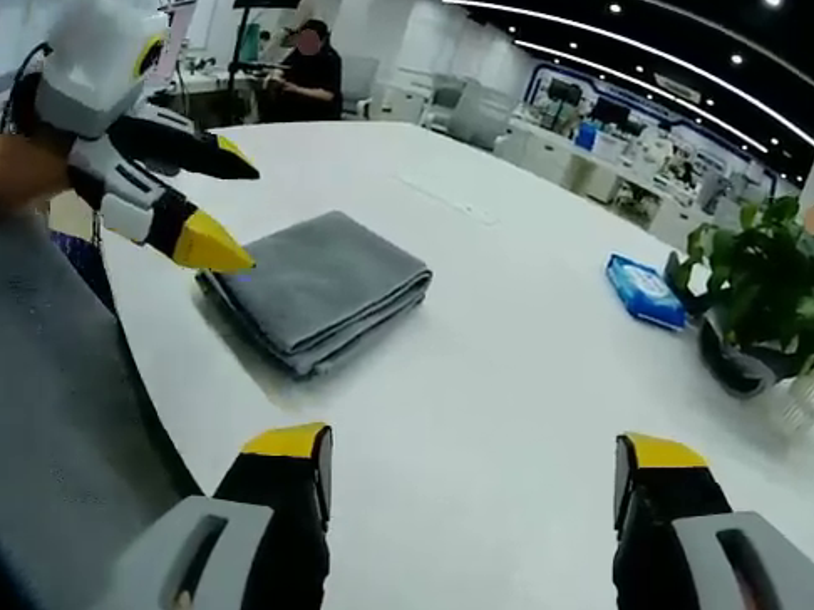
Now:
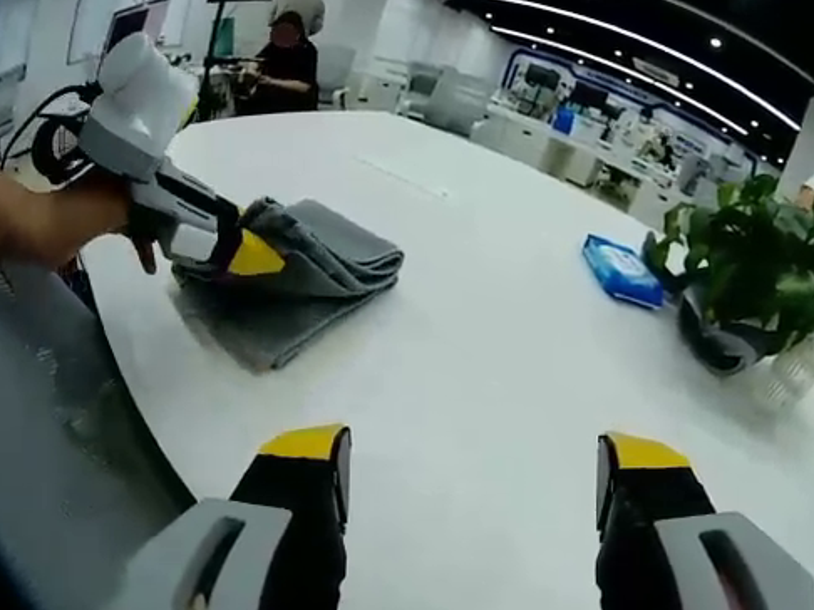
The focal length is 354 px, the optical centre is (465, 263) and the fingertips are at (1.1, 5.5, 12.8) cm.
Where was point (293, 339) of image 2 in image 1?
[319, 352]
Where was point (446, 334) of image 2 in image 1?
[472, 351]
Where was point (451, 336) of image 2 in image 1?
[477, 353]
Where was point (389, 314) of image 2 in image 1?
[416, 329]
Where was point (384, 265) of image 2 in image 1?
[412, 283]
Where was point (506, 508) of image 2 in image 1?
[522, 519]
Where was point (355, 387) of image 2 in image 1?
[381, 400]
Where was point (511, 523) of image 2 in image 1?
[526, 534]
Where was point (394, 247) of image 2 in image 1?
[422, 264]
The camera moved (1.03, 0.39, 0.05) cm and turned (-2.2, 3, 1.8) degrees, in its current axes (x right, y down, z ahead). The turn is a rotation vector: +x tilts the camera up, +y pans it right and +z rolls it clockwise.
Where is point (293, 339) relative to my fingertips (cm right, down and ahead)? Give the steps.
Match in image 1: (319, 352)
Lens distortion: too large to triangulate
Estimated depth ≈ 26.2 cm
Right of the camera ≈ -14.1 cm
Down from the camera ≈ 6.2 cm
Offset = (right, down, depth) − fingertips = (-14.1, 6.2, 26.2) − (1.1, 5.5, 12.8) = (-15.2, 0.7, 13.4) cm
Would closing now pinch that exact spot? no
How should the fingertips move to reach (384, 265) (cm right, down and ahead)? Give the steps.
Match in image 1: (412, 283)
Lens distortion: small
Corrected for the turn = (412, 283) rotated by (2.2, -3, -1.8) degrees = (393, 271)
Disparity in x = 393 − 384 = 9 px, too small to triangulate
Estimated depth ≈ 34.9 cm
Right of the camera ≈ -8.2 cm
Down from the camera ≈ 0.2 cm
Offset = (right, down, depth) − fingertips = (-8.2, 0.2, 34.9) − (1.1, 5.5, 12.8) = (-9.3, -5.3, 22.1) cm
Would closing now pinch that exact spot? no
